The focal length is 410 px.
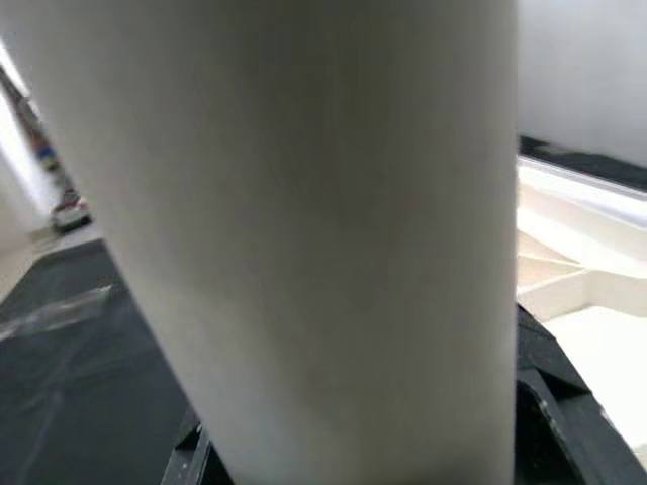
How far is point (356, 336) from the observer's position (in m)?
0.049

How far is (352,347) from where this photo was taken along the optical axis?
49 mm

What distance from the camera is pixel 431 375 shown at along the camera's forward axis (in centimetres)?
5.3

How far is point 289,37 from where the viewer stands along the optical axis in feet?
0.117

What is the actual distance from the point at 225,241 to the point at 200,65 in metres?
0.018

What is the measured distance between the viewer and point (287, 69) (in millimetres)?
37

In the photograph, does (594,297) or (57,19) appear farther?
(594,297)

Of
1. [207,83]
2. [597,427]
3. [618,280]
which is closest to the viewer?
[207,83]

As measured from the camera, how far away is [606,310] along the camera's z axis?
0.933 feet

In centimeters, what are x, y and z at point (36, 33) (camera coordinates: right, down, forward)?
(-2.7, -1.9, 3.8)

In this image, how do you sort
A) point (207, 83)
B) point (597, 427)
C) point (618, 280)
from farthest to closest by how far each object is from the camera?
point (618, 280)
point (597, 427)
point (207, 83)

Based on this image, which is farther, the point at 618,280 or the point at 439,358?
the point at 618,280

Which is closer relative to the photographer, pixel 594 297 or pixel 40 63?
pixel 40 63

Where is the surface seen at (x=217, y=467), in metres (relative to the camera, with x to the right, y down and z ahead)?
(-0.017, 0.036, 0.063)

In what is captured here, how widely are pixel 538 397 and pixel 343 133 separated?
5.0 centimetres

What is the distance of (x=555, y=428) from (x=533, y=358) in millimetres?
11

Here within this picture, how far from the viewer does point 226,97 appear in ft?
0.123

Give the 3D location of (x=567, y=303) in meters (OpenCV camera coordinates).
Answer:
(0.182, 0.049, 0.300)

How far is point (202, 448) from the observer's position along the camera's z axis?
0.212ft

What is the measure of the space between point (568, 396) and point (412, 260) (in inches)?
1.55

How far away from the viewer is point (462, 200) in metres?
0.046

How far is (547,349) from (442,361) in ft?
0.088

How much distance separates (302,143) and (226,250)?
14 millimetres
